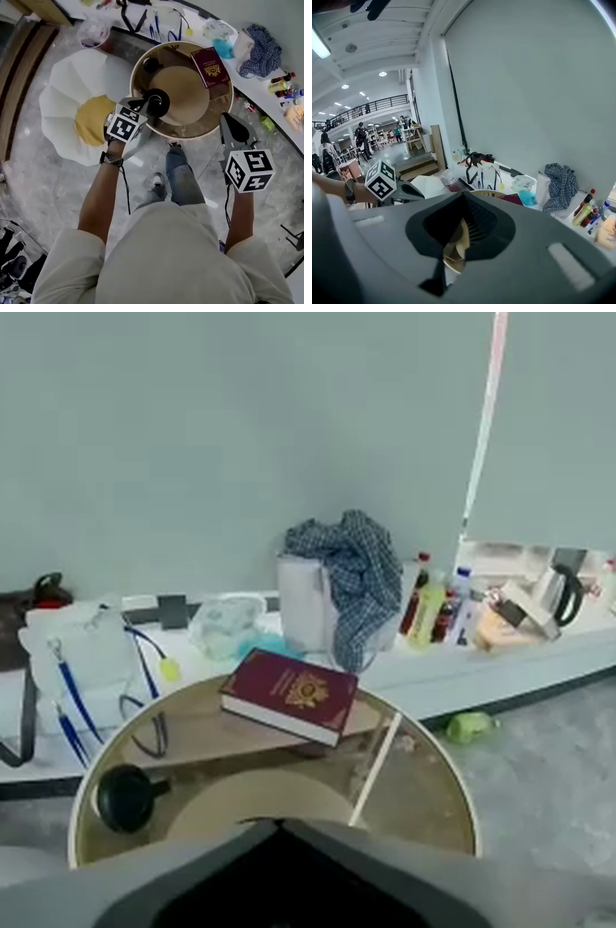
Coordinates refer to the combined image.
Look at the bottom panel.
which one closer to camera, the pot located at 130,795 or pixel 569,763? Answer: the pot located at 130,795
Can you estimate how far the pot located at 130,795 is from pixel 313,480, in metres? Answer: 0.750 metres
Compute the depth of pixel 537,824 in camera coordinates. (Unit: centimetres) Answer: 93.0 centimetres
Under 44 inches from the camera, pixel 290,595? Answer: yes
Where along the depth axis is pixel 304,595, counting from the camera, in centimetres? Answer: 81.6 centimetres
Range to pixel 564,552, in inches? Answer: 55.8 inches
